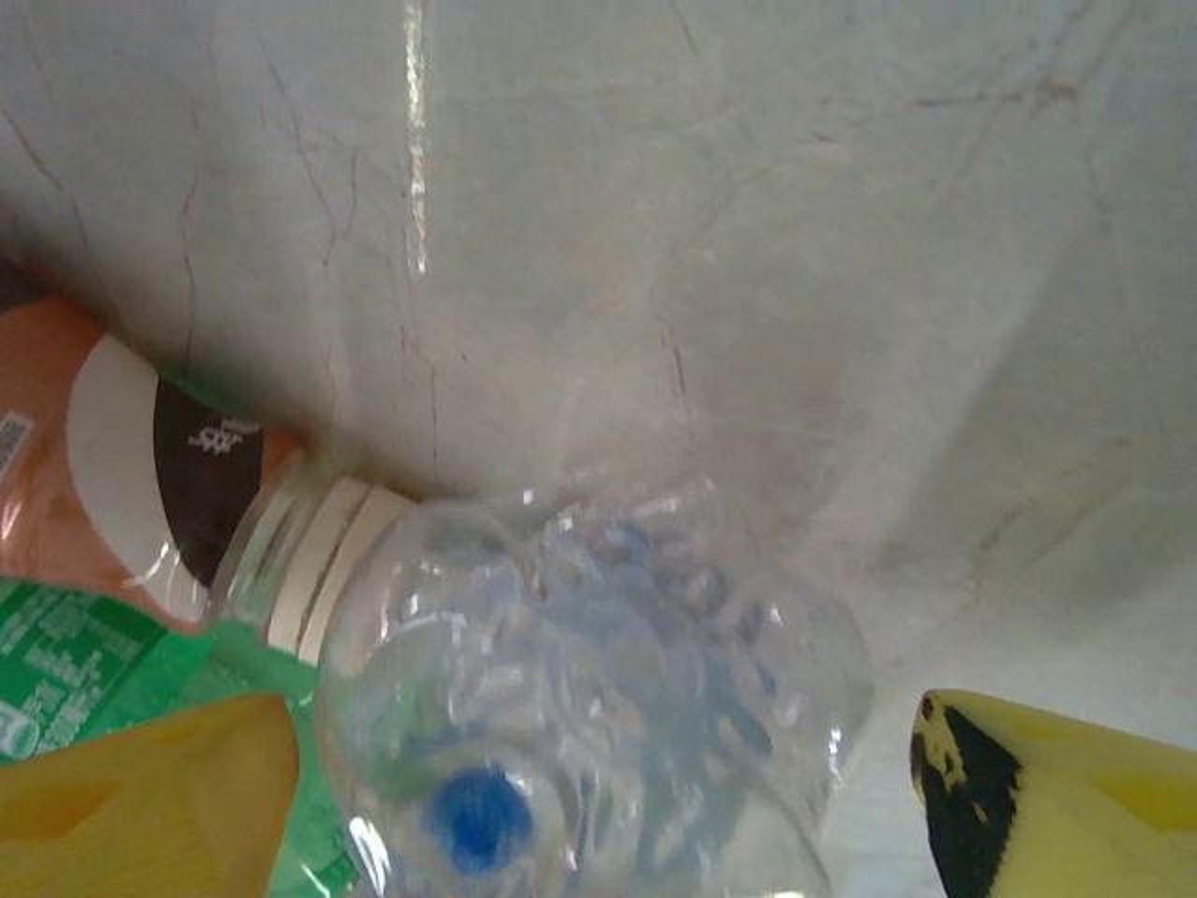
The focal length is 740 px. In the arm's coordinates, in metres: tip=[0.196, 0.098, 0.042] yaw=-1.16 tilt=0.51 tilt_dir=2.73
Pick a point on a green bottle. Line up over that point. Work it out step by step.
Green bottle: at (85, 663)
Going straight down, the gripper lands at: (674, 552)
Offset right in the image ≈ -0.118 m
Offset up in the image ≈ -0.052 m
Image right, in the arm's axes = (cos(yaw), sin(yaw)) = (cos(-1.16), sin(-1.16)) = (0.399, -0.917)
Image up, in the arm's axes = (-sin(yaw), cos(yaw)) = (0.917, 0.399)
Move = offset right × image right + offset up × image up = -0.118 × (0.399, -0.917) + (-0.052) × (0.917, 0.399) = (-0.095, 0.087) m
Target = tip + move = (0.196, 0.098) + (-0.095, 0.087) = (0.101, 0.185) m
Length of the move = √((-0.095)² + 0.087²) = 0.129 m
Lined up before moving (within 0.02 m)? 0.129 ≥ 0.02, so no
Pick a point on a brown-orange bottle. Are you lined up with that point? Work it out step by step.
Brown-orange bottle: at (113, 477)
Going straight down, the gripper lands at: (674, 552)
Offset right in the image ≈ -0.079 m
Offset up in the image ≈ 0.011 m
Image right, in the arm's axes = (cos(yaw), sin(yaw)) = (cos(-1.16), sin(-1.16)) = (0.399, -0.917)
Image up, in the arm's axes = (-sin(yaw), cos(yaw)) = (0.917, 0.399)
Move = offset right × image right + offset up × image up = -0.079 × (0.399, -0.917) + 0.011 × (0.917, 0.399) = (-0.021, 0.077) m
Target = tip + move = (0.196, 0.098) + (-0.021, 0.077) = (0.175, 0.175) m
Length of the move = √((-0.021)² + 0.077²) = 0.080 m
Lined up (within 0.02 m)? 0.080 ≥ 0.02, so no
